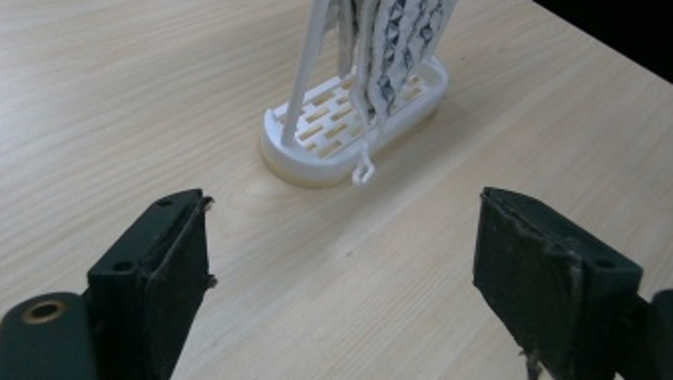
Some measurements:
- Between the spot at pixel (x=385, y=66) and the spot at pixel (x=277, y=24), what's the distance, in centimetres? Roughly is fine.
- roughly 20 cm
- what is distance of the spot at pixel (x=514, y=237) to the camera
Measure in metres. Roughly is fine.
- roughly 0.09 m
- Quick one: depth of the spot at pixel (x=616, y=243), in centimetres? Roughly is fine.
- roughly 31 cm
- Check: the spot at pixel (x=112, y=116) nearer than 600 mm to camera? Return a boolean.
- true
